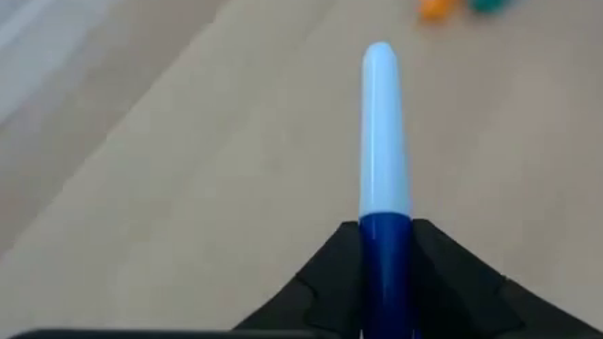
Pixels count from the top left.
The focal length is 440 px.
<question>What depth does the camera see the surface at <177, 302> at? Report lengths in cm. Roughly is fine. Tell me briefly.</question>
<answer>17 cm.</answer>
<question>What's the depth to the surface at <97, 152>? Report lengths in cm. Roughly is fine. Tell me briefly.</question>
<answer>20 cm, roughly.</answer>
<question>Is the surface at <423, 324> farther from the camera than the surface at <383, 164>, or is it the other way around? Tell me briefly.</question>
<answer>The surface at <383, 164>, by depth.</answer>
<question>In this picture, how far from the camera is the surface at <439, 330>? Report lengths in cm. Roughly is fine. Tell me briefly.</question>
<answer>I'd say 7 cm.</answer>
<question>I'd like to know the distance between the surface at <462, 19> and the surface at <97, 152>. Report lengths in cm. Roughly is fine. Tell me briefly.</question>
<answer>Just about 17 cm.</answer>
<question>So how far away from us is the surface at <152, 319> in this picture? Report lengths in cm. Roughly is fine. Tell me briefly.</question>
<answer>Approximately 17 cm.</answer>
<question>i need the depth for the surface at <462, 19>
Report lengths in cm. Roughly is fine. Tell me briefly.</question>
<answer>Roughly 20 cm from the viewpoint.</answer>
